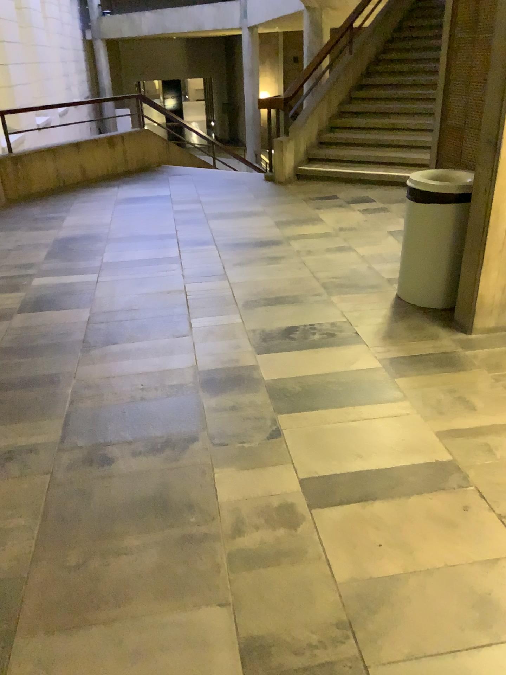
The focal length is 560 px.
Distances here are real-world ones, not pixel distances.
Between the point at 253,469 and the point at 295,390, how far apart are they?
1.87 feet

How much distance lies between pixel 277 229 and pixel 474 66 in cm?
208

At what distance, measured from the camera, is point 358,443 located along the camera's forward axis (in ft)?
7.27

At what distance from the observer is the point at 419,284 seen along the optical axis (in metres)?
3.33

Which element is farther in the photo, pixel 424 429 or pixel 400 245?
pixel 400 245

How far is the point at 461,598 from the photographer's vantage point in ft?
5.16

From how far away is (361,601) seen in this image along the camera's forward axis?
5.16 ft

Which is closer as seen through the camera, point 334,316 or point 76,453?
point 76,453

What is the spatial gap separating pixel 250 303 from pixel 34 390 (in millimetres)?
1400

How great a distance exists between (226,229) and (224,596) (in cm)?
370

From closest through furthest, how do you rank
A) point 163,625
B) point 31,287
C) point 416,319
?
1. point 163,625
2. point 416,319
3. point 31,287

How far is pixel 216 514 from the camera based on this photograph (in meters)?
1.90

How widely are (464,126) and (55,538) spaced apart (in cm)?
311

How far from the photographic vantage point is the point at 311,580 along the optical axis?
1.64m

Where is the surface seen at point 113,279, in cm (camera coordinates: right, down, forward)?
(-98, -36, 396)

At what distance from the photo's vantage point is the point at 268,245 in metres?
4.50

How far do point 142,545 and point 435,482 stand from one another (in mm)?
1036

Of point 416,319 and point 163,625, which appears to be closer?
point 163,625

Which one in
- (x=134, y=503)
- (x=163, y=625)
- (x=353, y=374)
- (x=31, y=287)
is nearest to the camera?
(x=163, y=625)

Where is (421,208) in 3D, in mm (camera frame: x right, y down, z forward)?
(962, -690, 3164)

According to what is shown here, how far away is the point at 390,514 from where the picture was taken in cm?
187

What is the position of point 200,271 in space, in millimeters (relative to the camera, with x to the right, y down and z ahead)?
(-373, -423, 4035)

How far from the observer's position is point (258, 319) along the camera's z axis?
3.29m
